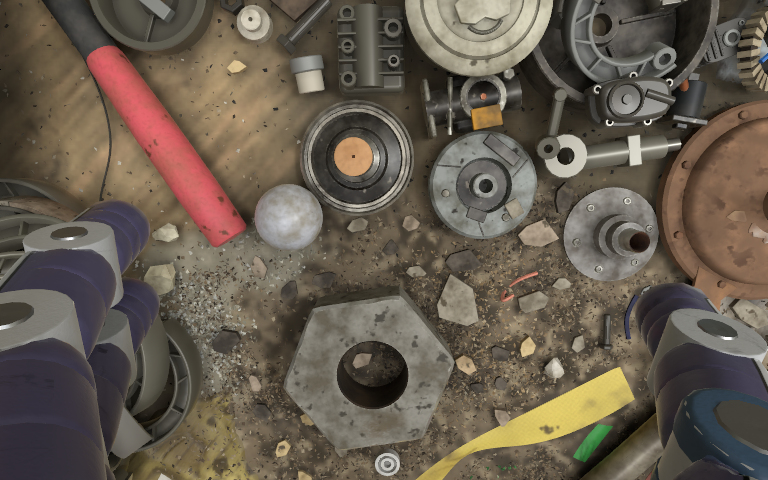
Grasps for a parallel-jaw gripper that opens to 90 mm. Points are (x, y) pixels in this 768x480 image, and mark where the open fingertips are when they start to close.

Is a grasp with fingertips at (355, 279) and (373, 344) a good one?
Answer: Yes

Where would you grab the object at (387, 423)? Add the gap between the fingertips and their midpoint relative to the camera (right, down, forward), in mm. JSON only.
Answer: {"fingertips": [[282, 353], [355, 360]], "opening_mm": 73, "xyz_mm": [-65, 116, 459]}

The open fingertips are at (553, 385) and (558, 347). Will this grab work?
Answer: Yes

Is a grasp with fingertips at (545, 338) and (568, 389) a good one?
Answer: Yes

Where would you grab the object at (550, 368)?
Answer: [[549, 339], [558, 391]]

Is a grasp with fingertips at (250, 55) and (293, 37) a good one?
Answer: No

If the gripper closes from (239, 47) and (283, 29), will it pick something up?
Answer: No

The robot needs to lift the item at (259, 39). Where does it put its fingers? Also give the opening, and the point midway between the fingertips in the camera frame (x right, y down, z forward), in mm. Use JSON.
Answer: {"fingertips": [[236, 45], [277, 6]], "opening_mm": 52, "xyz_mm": [-118, -197, 426]}

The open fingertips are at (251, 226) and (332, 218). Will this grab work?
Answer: Yes

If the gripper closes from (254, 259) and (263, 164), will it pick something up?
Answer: No

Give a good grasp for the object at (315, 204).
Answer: [[273, 175], [308, 257]]

